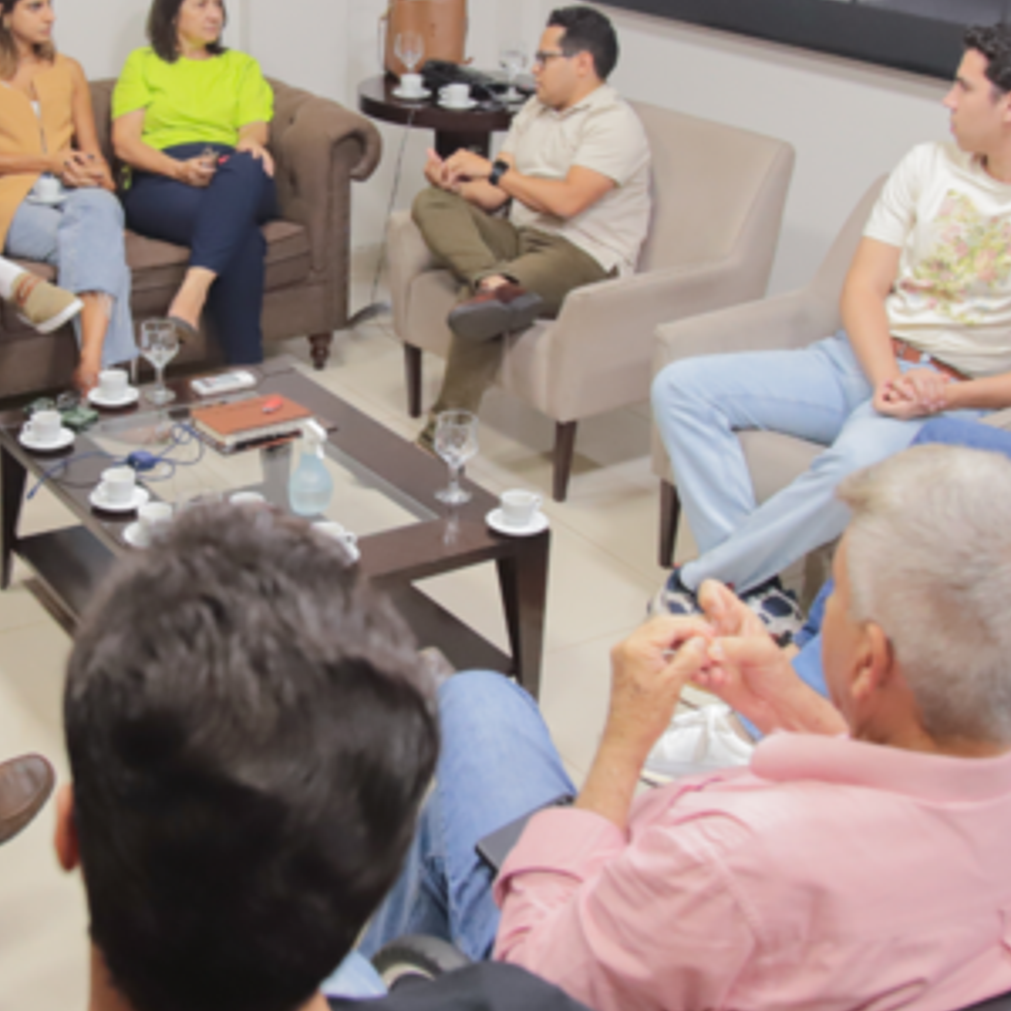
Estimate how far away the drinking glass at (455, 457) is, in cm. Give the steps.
Opposite edges: (454, 409), (454, 506)
Actual size ≈ 17.7 cm
Size in the image = 506 - 409 = 97 px
Focal length ≈ 1580 px
Depth = focal length × actual size / size in the image = 1580 × 17.7 / 97 = 288.3 cm
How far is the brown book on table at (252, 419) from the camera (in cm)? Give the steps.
Opposite edges: (196, 431), (309, 408)
Actual size ≈ 23.5 cm
Size in the image = √((309 - 196)² + (431 - 408)²) = 115 px
Depth = focal length × actual size / size in the image = 1580 × 23.5 / 115 = 322.9 cm
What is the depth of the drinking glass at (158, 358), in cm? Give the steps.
Opposite edges: (159, 317), (163, 405)
Actual size ≈ 18.5 cm
Size in the image = √((163 - 159)² + (405 - 317)²) = 88 px
Depth = focal length × actual size / size in the image = 1580 × 18.5 / 88 = 332.2 cm
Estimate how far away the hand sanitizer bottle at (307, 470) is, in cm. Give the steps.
Opposite edges: (311, 421), (311, 518)
Actual size ≈ 17.7 cm
Size in the image = 518 - 421 = 97 px
Depth = focal length × actual size / size in the image = 1580 × 17.7 / 97 = 288.3 cm
